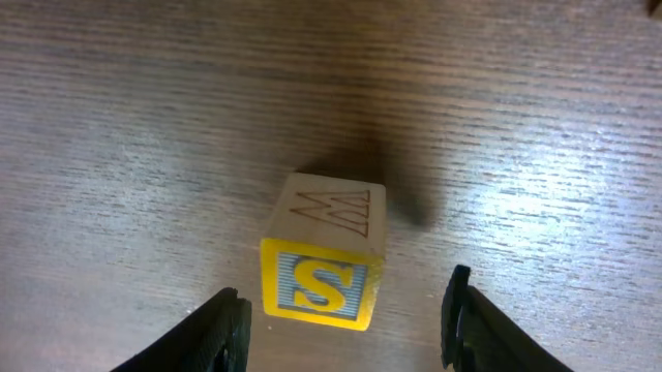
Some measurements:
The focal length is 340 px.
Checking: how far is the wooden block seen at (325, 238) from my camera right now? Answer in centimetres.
8.2cm
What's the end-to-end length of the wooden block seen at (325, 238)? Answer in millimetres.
41mm
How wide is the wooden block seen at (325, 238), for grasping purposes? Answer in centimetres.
2.9cm
